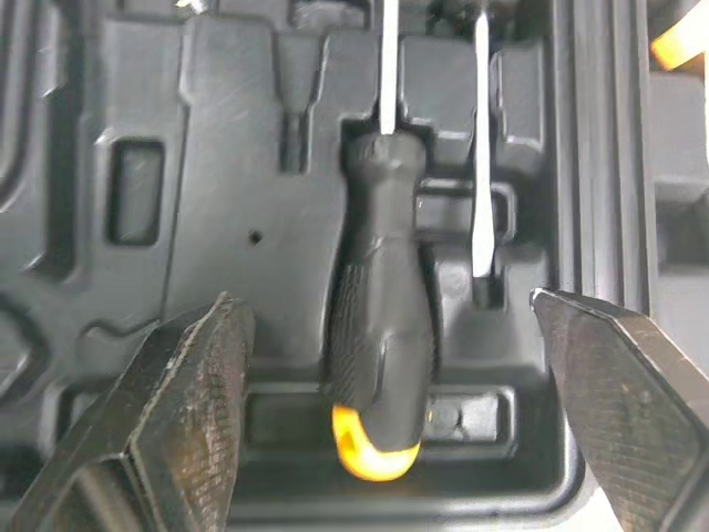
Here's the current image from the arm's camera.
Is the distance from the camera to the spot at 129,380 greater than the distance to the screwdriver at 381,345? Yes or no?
No
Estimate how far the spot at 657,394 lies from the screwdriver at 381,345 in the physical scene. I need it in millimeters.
52 mm
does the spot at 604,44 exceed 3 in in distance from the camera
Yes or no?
Yes
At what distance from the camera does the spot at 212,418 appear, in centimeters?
6.9 cm
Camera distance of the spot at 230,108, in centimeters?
10.8 cm
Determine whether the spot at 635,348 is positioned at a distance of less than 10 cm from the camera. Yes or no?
Yes
